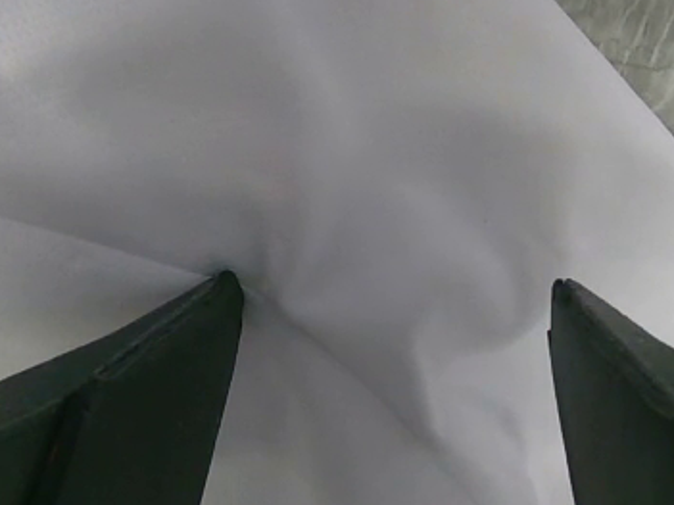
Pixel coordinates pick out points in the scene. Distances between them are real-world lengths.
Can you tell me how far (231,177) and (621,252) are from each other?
0.314ft

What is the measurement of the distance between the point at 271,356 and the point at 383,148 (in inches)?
1.99

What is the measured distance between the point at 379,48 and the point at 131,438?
0.084m

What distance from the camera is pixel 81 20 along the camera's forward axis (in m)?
0.130

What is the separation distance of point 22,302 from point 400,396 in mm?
82

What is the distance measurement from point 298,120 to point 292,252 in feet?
0.091

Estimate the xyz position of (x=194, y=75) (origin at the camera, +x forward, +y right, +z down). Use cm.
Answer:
(13.8, -2.6, -3.2)

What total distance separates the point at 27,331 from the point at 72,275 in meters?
0.014

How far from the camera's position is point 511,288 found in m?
0.171

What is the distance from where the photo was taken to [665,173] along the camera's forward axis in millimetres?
175

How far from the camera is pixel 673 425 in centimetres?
7.7

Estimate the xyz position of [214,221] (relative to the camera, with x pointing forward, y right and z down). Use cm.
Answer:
(15.0, -2.4, -0.6)

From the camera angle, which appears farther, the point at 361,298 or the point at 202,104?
the point at 361,298

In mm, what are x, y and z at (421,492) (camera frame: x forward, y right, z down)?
(187, 21, 59)

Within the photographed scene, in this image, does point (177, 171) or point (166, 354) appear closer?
point (166, 354)

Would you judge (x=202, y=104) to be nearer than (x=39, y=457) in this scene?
No

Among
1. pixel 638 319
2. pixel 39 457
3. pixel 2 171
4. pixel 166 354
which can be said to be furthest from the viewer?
pixel 638 319

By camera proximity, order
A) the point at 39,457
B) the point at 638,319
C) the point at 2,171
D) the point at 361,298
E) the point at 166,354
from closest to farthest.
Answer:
the point at 39,457 < the point at 166,354 < the point at 2,171 < the point at 361,298 < the point at 638,319

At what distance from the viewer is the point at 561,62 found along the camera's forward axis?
15.7 cm

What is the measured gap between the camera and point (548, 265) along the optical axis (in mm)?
172

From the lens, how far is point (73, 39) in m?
0.131

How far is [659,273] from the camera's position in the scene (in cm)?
18.3

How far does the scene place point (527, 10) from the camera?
151 millimetres
